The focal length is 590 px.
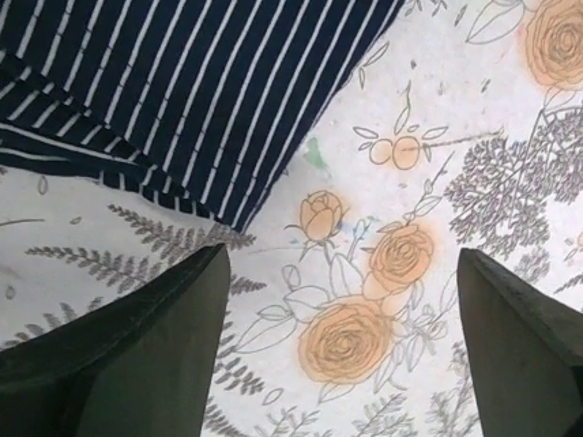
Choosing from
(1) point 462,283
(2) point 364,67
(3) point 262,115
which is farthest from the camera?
(2) point 364,67

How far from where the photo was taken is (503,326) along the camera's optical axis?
0.10 meters

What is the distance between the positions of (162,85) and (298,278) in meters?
0.09

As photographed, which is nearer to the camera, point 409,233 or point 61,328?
point 61,328

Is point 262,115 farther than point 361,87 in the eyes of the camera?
No

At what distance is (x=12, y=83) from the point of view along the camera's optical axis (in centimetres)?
15.2

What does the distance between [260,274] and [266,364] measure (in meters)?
0.04

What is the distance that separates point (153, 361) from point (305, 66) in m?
0.10

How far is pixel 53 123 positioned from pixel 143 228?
0.05 metres

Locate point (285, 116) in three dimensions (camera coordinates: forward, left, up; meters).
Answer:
(0.176, 0.001, 0.031)

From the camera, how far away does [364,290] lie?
23.0 centimetres

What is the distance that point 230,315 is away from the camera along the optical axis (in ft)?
0.72

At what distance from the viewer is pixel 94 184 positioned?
0.19 m

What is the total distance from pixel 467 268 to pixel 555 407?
63 mm

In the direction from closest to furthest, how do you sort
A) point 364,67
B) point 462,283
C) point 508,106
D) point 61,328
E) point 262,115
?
point 61,328 < point 462,283 < point 262,115 < point 364,67 < point 508,106

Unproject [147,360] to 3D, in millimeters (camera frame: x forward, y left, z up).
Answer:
(94, 22, -22)

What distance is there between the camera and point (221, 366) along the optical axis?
0.23m

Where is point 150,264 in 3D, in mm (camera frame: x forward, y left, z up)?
(204, 47, -15)

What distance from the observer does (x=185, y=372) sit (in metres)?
0.12

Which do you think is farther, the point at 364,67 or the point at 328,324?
the point at 328,324

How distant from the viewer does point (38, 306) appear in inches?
7.86

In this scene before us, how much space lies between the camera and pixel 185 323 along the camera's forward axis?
115 mm

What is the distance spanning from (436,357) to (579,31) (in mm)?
146
